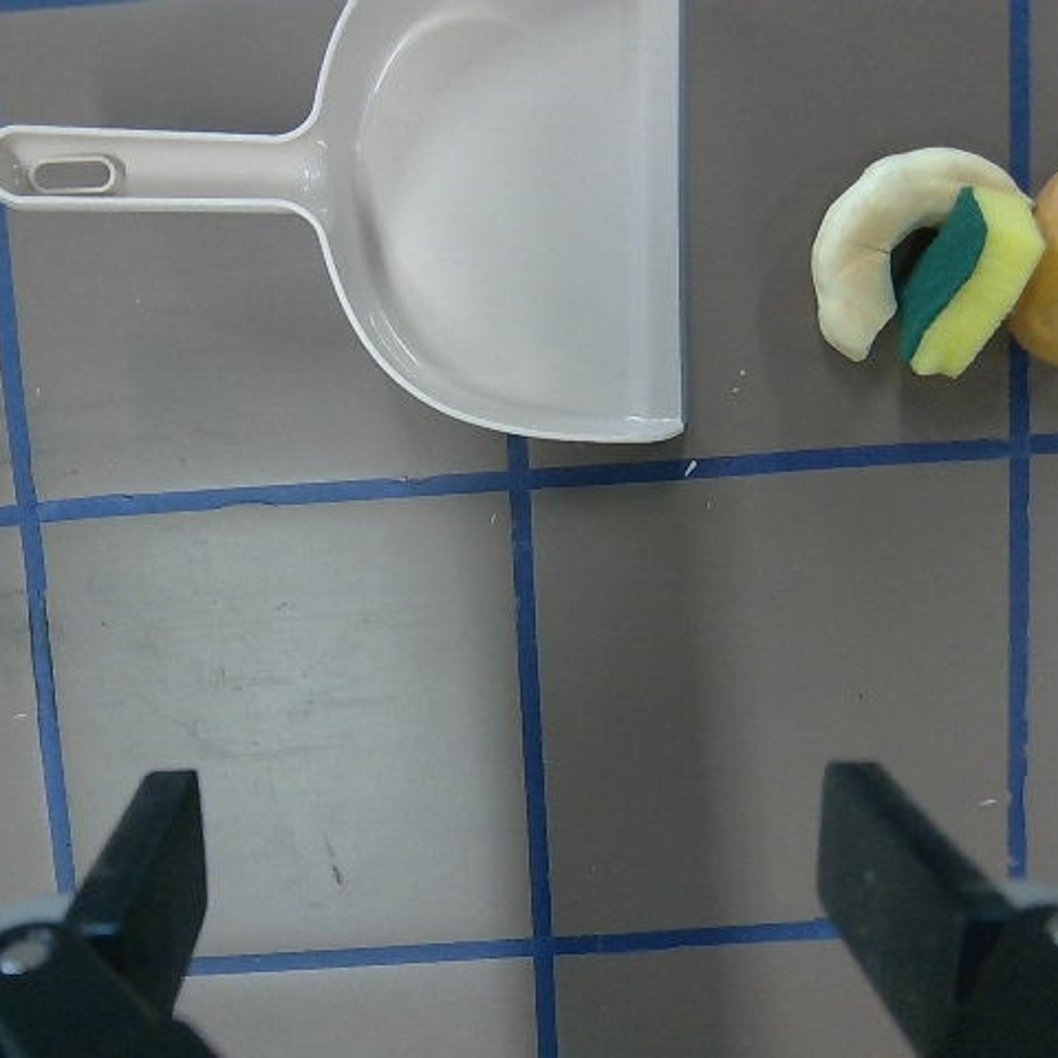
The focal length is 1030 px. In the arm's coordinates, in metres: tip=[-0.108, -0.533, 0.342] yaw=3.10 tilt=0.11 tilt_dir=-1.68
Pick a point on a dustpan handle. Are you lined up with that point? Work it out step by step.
Dustpan handle: pixel (38, 166)
Going straight down, the gripper lands at: (471, 537)
Gap right in the image ≈ -0.168 m
Gap up in the image ≈ 0.155 m
Image right, in the arm's axes = (cos(yaw), sin(yaw)) = (cos(3.10), sin(3.10)) = (-0.999, 0.042)
Image up, in the arm's axes = (-sin(yaw), cos(yaw)) = (-0.042, -0.999)
Move = gap right * image right + gap up * image up = -0.168 * (-0.999, 0.042) + 0.155 * (-0.042, -0.999) = (0.161, -0.162) m
Target = tip + move = (-0.108, -0.533) + (0.161, -0.162) = (0.053, -0.695) m
Length of the move = sqrt(0.161^2 + (-0.162)^2) = 0.228 m
Lined up (within 0.02 m)? 0.228 >= 0.02, so no
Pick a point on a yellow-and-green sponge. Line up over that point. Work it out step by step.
Yellow-and-green sponge: pixel (970, 276)
Going straight down, the gripper lands at: (471, 537)
Gap right in the image ≈ 0.205 m
Gap up in the image ≈ 0.113 m
Image right, in the arm's axes = (cos(yaw), sin(yaw)) = (cos(3.10), sin(3.10)) = (-0.999, 0.042)
Image up, in the arm's axes = (-sin(yaw), cos(yaw)) = (-0.042, -0.999)
Move = gap right * image right + gap up * image up = 0.205 * (-0.999, 0.042) + 0.113 * (-0.042, -0.999) = (-0.210, -0.104) m
Target = tip + move = (-0.108, -0.533) + (-0.210, -0.104) = (-0.318, -0.637) m
Length of the move = sqrt((-0.210)^2 + (-0.104)^2) = 0.234 m
Lined up already (within 0.02 m)? 0.234 >= 0.02, so no
